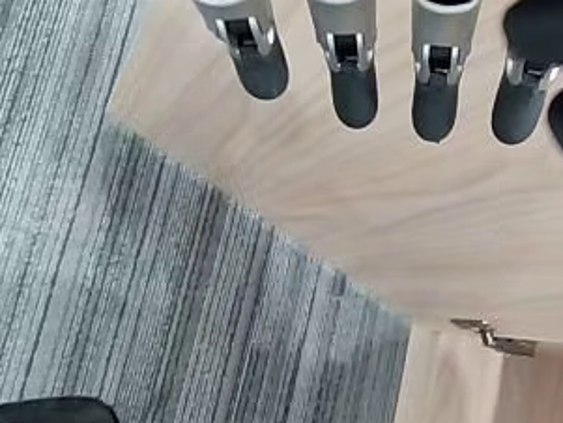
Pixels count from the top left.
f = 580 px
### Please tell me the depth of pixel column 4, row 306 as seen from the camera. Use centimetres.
57.1 cm.

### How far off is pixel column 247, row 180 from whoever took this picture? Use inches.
22.1 in.

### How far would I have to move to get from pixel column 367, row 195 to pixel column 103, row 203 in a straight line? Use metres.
0.283 m.

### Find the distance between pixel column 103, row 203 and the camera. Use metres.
0.610 m.

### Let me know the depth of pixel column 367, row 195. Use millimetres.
448 mm.

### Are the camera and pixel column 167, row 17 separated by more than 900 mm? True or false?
False.

